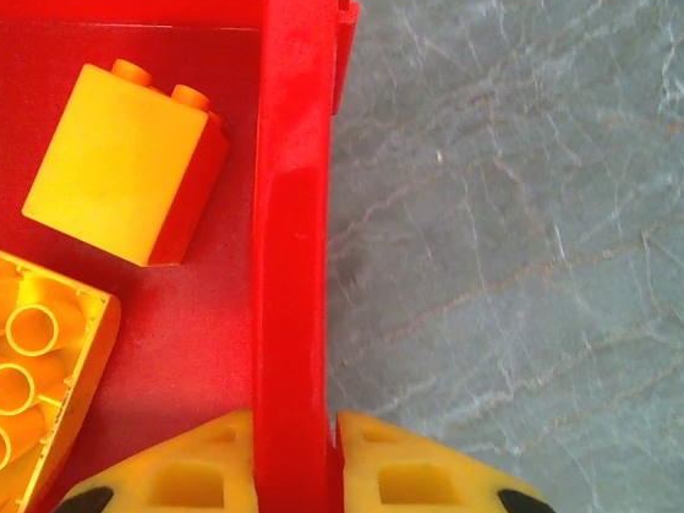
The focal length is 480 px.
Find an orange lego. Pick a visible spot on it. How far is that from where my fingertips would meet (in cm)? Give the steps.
Where the fingertips would meet: pixel (305, 437), depth ≈ 9.3 cm
Orange lego: pixel (133, 159), depth ≈ 10.9 cm
Ahead = object depth - fingertip depth = 10.9 - 9.3 = 1.6 cm
Right of the fingertips ≈ -3.9 cm
Down from the fingertips ≈ -5.7 cm
Distance = √(ahead² + right² + down²) = √(1.6² + (-3.9)² + (-5.7)²) = 7.1 cm
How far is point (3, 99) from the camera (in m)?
0.141
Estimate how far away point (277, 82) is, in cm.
6.6
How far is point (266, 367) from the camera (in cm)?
6.6
